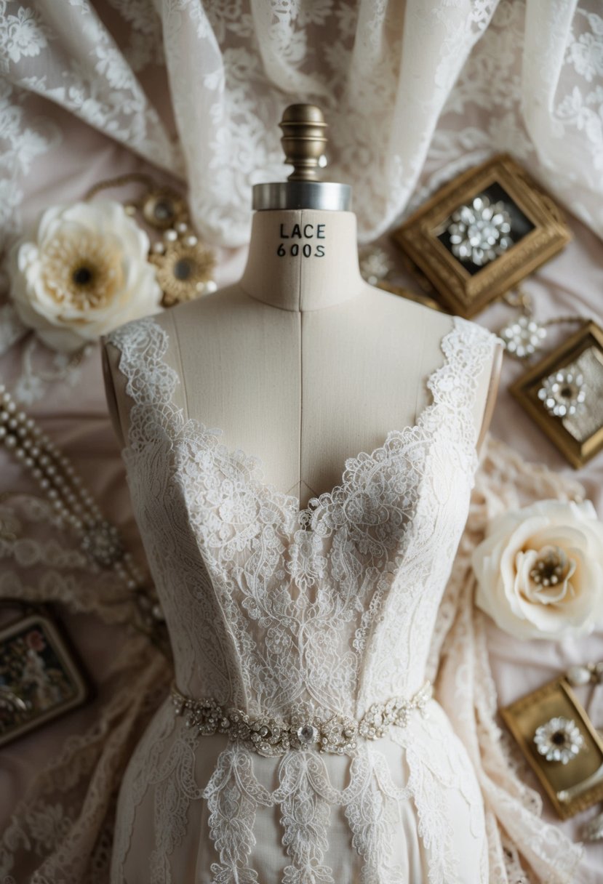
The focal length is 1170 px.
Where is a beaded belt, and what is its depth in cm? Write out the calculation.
Position in the image: (297, 724)
Edge pixels: (185, 724), (425, 710)
Size in the image = √((425 − 185)² + (724 − 710)²) = 240 px
Physical size ≈ 22.3 cm
Distance from the camera = focal length × physical size ÷ size in the image = 1170 × 22.3 ÷ 240 = 108.7 cm
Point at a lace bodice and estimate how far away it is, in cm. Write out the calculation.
Position in the image: (303, 562)
Edge pixels: (140, 527), (452, 559)
Size in the image = √((452 − 140)² + (559 − 527)²) = 314 px
Physical size ≈ 29.0 cm
Distance from the camera = focal length × physical size ÷ size in the image = 1170 × 29.0 ÷ 314 = 108.1 cm
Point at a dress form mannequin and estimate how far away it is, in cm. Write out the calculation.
Position in the image: (302, 354)
Edge pixels: (105, 354), (500, 354)
Size in the image = 500 − 105 = 395 px
Physical size ≈ 38.3 cm
Distance from the camera = focal length × physical size ÷ size in the image = 1170 × 38.3 ÷ 395 = 113.4 cm
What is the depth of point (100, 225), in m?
1.36
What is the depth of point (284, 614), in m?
1.07
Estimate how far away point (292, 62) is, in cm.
130.9
